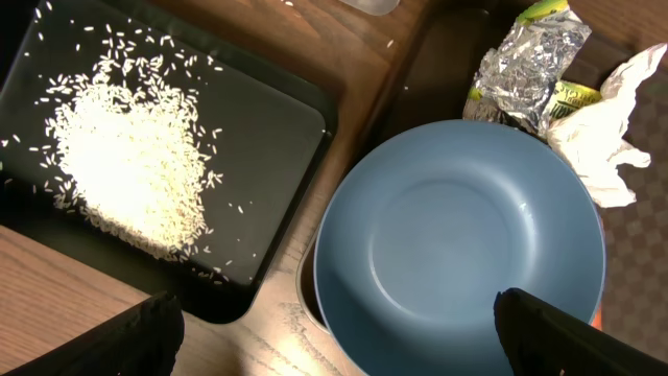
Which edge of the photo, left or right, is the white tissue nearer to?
right
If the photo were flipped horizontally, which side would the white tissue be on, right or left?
left
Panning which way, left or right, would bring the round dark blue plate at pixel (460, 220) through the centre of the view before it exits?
right
